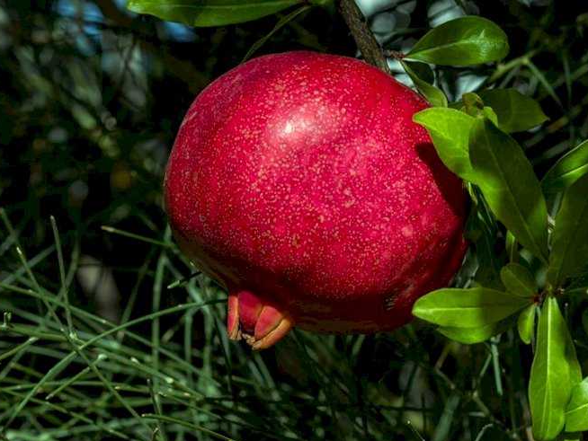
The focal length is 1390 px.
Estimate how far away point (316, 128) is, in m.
0.390
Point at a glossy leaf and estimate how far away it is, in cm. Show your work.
Location: (509, 185)
Edges: (476, 119), (545, 260)
Span in the image = sqrt((545 - 476)^2 + (260 - 119)^2) = 157 px
Physical span: about 4.3 cm
Depth = focal length * physical span / span in the image = 1390 * 4.3 / 157 = 38.1 cm
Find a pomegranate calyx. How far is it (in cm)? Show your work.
Location: (255, 321)
Edges: (227, 306), (285, 335)
Span in the image = sqrt((285 - 227)^2 + (335 - 306)^2) = 65 px
Physical span: about 2.0 cm
Depth = focal length * physical span / span in the image = 1390 * 2.0 / 65 = 42.8 cm
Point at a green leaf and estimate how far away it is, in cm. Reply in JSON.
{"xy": [551, 373], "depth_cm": 38.1}
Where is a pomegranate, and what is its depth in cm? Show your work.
Location: (313, 197)
Edges: (197, 100), (429, 291)
Span in the image = sqrt((429 - 197)^2 + (291 - 100)^2) = 301 px
Physical span: about 8.6 cm
Depth = focal length * physical span / span in the image = 1390 * 8.6 / 301 = 39.7 cm
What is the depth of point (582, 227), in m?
0.375
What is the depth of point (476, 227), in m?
0.411
